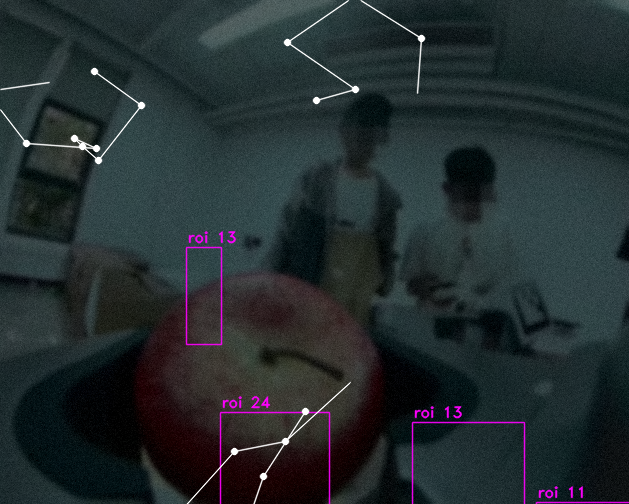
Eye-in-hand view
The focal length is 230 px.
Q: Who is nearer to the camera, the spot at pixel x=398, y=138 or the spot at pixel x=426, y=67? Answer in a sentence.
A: The closer one is the spot at pixel x=426, y=67.
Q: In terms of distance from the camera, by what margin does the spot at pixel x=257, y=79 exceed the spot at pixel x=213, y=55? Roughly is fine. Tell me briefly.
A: 0.4m more distance.
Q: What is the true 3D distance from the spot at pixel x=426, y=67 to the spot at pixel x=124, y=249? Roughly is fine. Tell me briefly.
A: 3.4m or so.
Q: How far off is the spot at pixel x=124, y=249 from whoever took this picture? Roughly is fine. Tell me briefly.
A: 2.0m.
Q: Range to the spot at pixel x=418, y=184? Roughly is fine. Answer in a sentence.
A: I'd say 1.9m.
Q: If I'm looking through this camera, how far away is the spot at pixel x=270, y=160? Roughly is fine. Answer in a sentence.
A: It's roughly 2.5m from the lens.
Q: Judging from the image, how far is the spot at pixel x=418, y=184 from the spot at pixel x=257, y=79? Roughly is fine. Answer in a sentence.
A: I'd say 2.1m.
